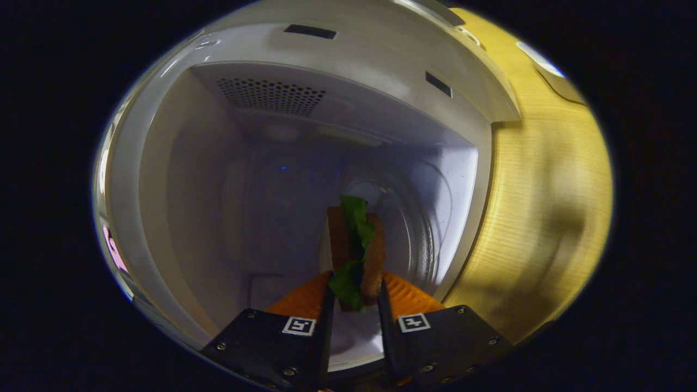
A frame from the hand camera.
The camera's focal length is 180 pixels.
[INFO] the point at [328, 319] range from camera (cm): 6.3
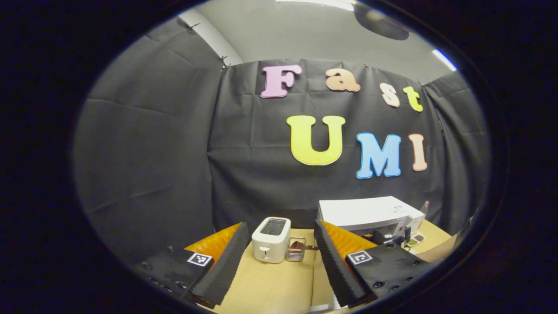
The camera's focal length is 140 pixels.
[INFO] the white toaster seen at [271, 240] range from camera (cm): 43.0
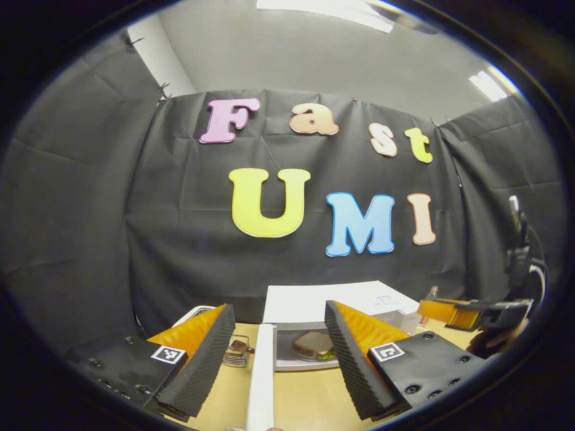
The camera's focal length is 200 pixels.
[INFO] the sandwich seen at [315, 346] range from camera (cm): 46.8
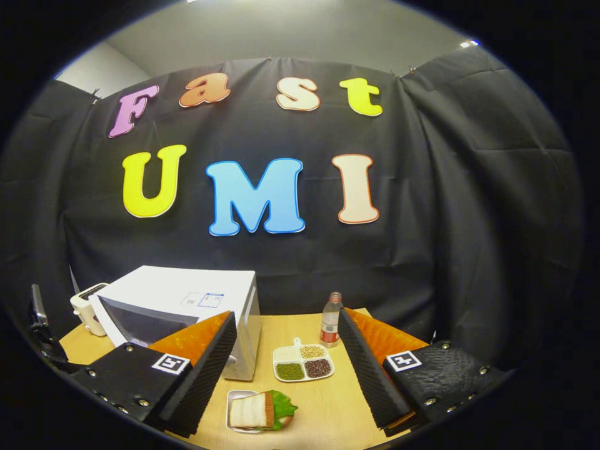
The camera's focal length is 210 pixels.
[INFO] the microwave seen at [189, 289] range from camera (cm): 41.5
